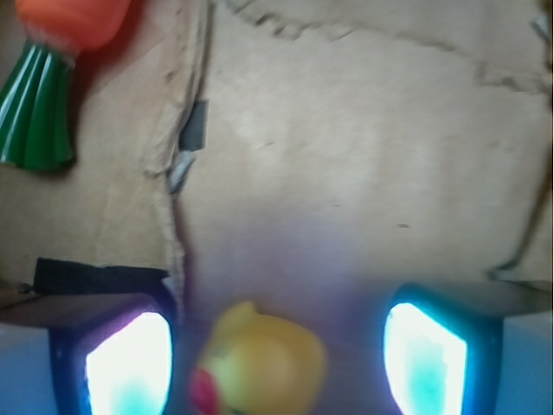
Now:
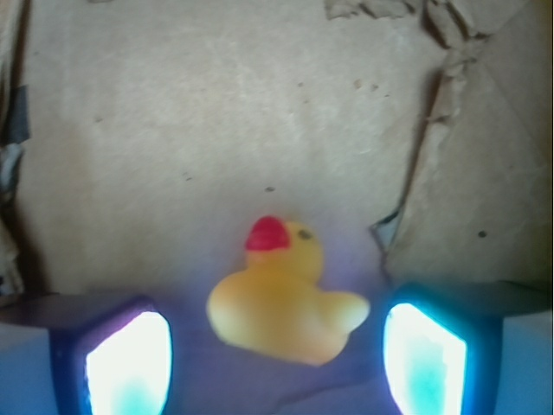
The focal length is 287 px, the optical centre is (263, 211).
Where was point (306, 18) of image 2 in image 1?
[460, 82]
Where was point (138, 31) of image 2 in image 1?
[314, 71]
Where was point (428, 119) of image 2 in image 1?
[550, 185]
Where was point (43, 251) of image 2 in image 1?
[194, 248]
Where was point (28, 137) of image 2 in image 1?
[202, 147]
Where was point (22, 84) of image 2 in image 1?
[202, 98]
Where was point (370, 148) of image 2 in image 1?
[499, 201]
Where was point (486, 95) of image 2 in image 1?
out of view
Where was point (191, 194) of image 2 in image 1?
[337, 219]
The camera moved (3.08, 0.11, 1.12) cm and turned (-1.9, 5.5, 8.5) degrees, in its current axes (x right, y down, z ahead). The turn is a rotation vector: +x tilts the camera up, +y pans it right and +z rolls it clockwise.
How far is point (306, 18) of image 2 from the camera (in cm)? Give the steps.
Same point in image 1: (460, 82)
Lens distortion: too large to triangulate
Estimated depth ≈ 6.7 cm
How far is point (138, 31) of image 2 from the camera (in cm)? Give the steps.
Same point in image 1: (314, 71)
Lens distortion: too large to triangulate
Estimated depth ≈ 6.6 cm
